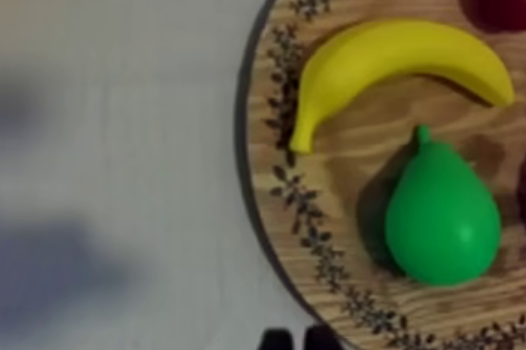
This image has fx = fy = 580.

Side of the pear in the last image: right.
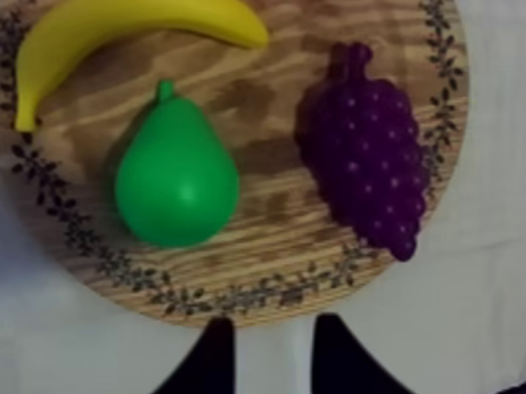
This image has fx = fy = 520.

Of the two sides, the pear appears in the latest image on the left.
